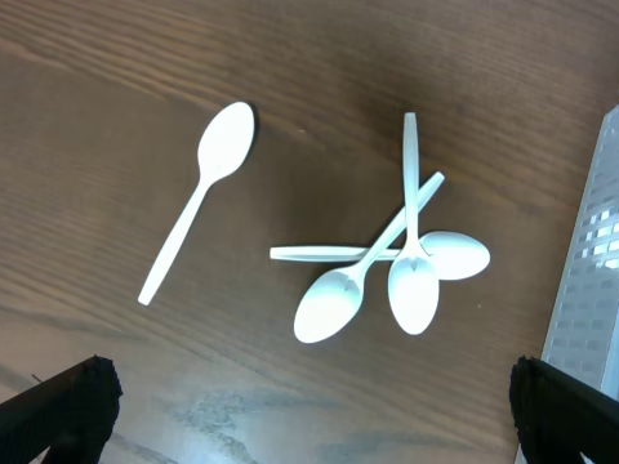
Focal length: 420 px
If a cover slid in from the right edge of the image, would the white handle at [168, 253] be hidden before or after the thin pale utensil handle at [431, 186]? After
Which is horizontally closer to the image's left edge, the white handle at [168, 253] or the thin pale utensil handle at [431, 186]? The white handle
